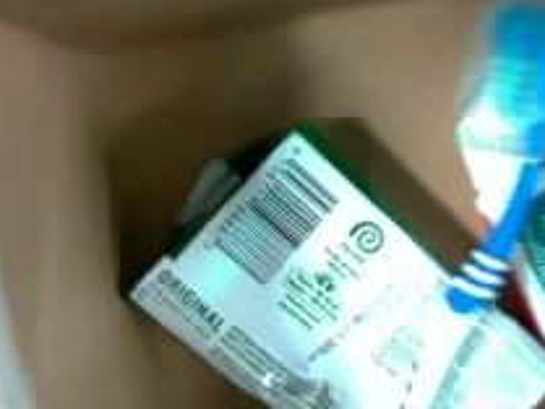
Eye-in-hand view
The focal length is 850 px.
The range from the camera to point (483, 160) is 8.3 inches.
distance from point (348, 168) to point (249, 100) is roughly 1.5 inches
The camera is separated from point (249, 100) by 8.5 inches.
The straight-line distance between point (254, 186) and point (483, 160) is 2.4 inches.
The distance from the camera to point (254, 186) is 7.4 inches.
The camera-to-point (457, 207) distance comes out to 8.5 inches.
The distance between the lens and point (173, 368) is 8.8 inches.
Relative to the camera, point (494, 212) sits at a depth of 8.2 inches.
